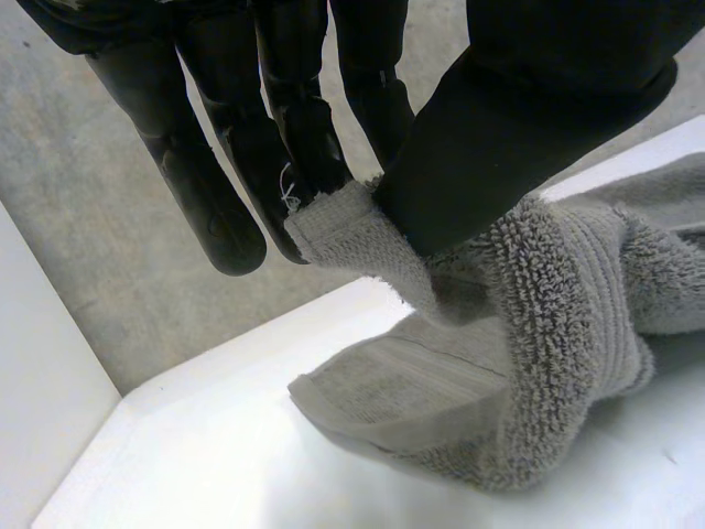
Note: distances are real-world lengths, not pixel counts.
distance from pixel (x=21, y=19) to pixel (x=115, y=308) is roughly 15 inches
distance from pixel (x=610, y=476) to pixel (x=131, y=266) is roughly 24 inches
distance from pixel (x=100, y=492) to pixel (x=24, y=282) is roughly 12 inches
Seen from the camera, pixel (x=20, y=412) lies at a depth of 17 inches.
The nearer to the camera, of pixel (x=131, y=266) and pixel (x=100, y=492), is pixel (x=100, y=492).
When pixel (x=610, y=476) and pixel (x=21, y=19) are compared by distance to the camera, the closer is pixel (x=610, y=476).
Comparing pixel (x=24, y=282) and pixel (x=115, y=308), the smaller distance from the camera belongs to pixel (x=24, y=282).
